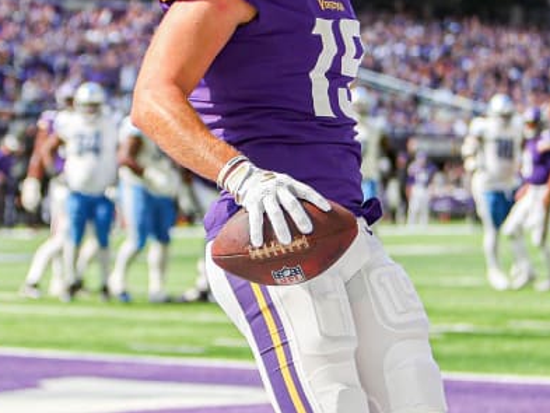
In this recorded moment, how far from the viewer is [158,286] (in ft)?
49.9

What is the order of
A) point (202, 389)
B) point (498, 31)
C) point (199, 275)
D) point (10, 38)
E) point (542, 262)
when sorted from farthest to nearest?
point (498, 31) → point (10, 38) → point (542, 262) → point (199, 275) → point (202, 389)

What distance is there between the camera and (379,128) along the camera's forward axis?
16.7 metres

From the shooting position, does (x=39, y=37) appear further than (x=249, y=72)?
Yes

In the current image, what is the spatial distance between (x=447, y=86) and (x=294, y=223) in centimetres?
4264

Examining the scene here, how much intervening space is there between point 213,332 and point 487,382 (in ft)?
11.9

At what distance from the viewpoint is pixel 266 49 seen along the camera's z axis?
3.62 metres

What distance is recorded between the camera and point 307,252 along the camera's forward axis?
3330 millimetres

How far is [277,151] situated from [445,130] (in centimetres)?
3961

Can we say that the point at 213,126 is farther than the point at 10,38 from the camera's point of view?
No

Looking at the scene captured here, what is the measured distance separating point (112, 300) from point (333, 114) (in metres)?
11.9

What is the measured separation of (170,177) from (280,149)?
11.3 m

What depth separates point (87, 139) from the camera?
48.4 ft

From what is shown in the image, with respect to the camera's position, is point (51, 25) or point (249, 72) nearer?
point (249, 72)

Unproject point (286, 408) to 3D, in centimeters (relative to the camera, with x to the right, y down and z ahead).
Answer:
(2, 41, 350)

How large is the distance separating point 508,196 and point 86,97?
4607 mm

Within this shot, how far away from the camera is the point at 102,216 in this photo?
1500 cm

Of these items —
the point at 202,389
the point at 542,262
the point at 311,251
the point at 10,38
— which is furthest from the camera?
the point at 10,38

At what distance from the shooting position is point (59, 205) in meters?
16.3

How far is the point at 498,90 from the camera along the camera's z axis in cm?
4554

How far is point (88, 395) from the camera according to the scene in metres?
8.46

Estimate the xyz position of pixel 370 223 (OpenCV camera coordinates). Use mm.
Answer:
(212, 37, 3799)

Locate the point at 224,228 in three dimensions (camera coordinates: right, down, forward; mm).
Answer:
(-101, 45, 3404)
